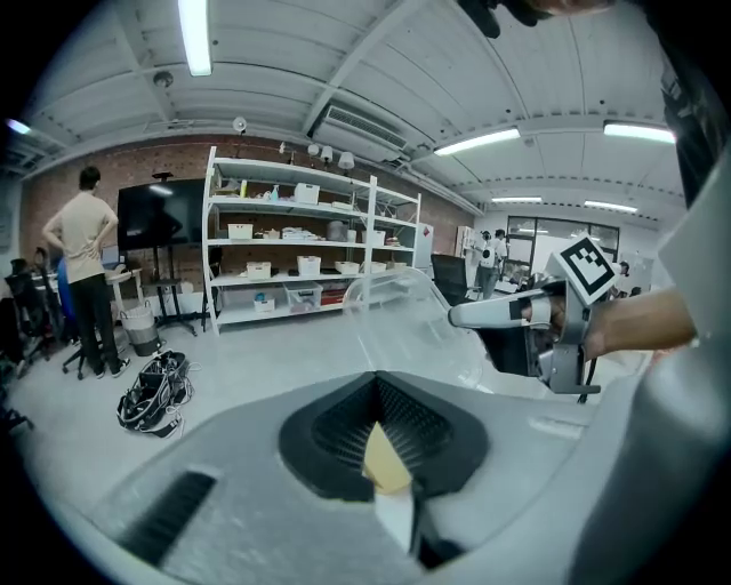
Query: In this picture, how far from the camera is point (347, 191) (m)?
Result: about 2.52 meters
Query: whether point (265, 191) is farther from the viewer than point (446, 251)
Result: no
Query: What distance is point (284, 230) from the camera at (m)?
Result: about 1.96 meters
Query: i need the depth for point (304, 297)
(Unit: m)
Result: about 1.99 meters
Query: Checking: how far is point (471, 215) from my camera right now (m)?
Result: about 5.26 meters
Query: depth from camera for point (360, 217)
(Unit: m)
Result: about 2.56 meters
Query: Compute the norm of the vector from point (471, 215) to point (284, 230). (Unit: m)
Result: about 5.90 meters
